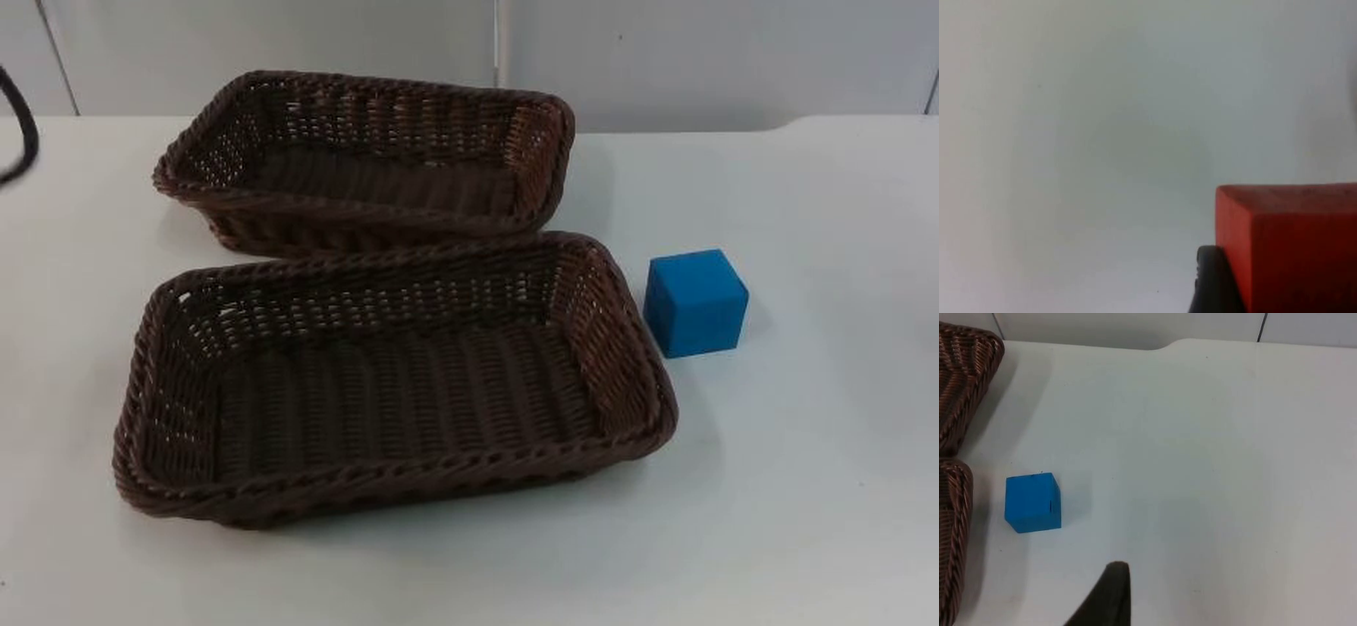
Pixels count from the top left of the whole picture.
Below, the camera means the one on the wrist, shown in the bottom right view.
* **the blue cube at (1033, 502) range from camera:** 43.1 centimeters
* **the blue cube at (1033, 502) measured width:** 6.7 centimeters
